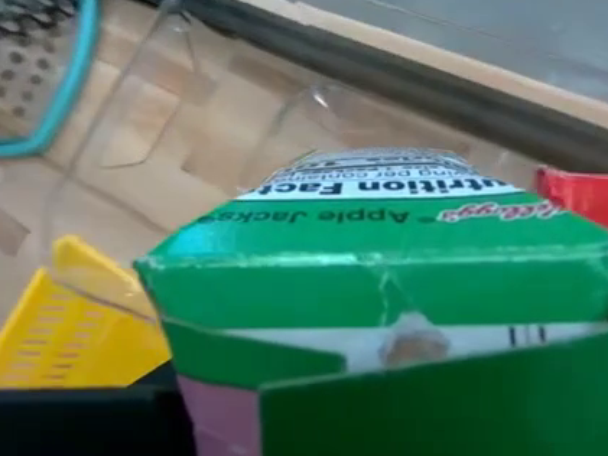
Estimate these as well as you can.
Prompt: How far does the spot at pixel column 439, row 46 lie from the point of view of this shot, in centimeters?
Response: Somewhere near 28.0 centimeters.

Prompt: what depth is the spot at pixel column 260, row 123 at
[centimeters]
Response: It's 30.3 centimeters away.

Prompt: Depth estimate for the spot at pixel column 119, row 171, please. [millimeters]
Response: Approximately 331 millimeters.

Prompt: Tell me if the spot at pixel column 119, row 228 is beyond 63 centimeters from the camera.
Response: no

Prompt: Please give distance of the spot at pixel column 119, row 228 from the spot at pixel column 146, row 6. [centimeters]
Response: Approximately 17.2 centimeters.

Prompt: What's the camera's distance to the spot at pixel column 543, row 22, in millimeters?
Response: Its depth is about 267 millimeters.

